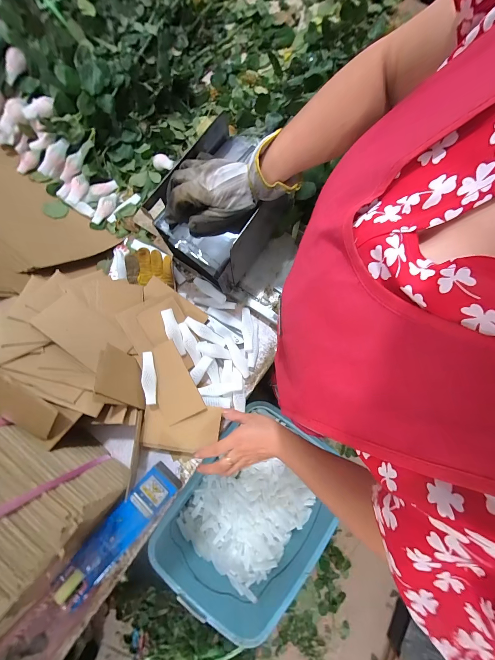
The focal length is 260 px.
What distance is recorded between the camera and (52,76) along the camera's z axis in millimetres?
528

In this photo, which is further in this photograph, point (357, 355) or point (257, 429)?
point (257, 429)

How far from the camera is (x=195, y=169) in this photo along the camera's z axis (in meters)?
0.390

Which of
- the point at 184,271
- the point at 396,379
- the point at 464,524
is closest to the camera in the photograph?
the point at 464,524

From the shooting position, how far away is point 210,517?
1043 mm

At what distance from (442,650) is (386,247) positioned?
260 mm

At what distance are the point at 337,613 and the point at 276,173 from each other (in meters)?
1.794

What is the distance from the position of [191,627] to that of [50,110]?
69.93 inches

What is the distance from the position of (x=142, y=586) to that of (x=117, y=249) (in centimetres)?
130.4

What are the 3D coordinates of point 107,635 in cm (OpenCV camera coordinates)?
(-64.0, 139.4, 119.6)

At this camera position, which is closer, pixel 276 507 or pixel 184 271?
pixel 184 271

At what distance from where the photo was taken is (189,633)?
1078 mm

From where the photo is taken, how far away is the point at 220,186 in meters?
0.374

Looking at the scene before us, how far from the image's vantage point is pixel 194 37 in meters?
0.610

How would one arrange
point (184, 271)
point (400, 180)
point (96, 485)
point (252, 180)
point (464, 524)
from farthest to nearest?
point (184, 271) → point (96, 485) → point (252, 180) → point (400, 180) → point (464, 524)

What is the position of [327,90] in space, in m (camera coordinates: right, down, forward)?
(0.097, -0.290, 0.317)

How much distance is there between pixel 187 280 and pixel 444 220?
0.488 metres

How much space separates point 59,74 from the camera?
528mm

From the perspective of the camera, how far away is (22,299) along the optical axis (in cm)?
41.2

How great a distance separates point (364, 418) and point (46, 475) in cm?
42.9

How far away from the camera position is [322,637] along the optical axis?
121.5 cm

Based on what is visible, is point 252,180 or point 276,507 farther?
point 276,507

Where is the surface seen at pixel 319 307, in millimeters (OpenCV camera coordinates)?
(58, -18, 209)
